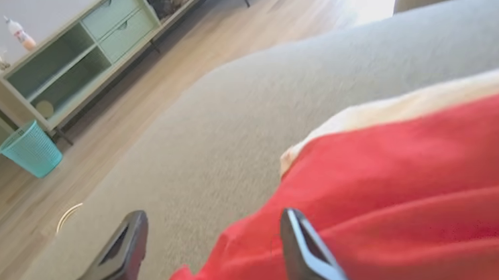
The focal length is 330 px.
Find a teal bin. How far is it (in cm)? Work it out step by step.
Location: (31, 149)
Edges: (18, 164), (48, 137)
Size in pixels = √((48 − 18)² + (164 − 137)²) = 40 px
Physical size ≈ 22.2 cm
Distance = focal length × physical size ÷ size in pixels = 330 × 22.2 ÷ 40 = 183.2 cm
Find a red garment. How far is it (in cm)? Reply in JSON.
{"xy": [449, 224], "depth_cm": 8.7}
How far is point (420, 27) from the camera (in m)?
0.27
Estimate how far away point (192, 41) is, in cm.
221.2
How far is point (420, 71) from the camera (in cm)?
22.6
